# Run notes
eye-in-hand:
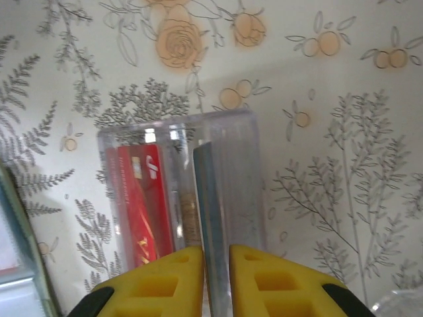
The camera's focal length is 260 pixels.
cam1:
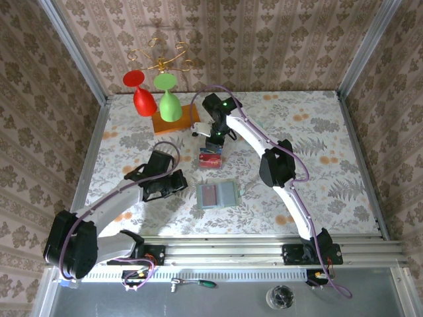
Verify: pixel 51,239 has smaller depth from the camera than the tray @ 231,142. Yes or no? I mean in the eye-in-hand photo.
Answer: No
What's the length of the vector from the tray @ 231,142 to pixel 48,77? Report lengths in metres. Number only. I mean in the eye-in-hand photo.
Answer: 0.118
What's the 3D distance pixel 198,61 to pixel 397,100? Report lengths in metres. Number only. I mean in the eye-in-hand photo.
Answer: 0.112
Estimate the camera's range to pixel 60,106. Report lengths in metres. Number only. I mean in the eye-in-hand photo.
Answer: 0.157
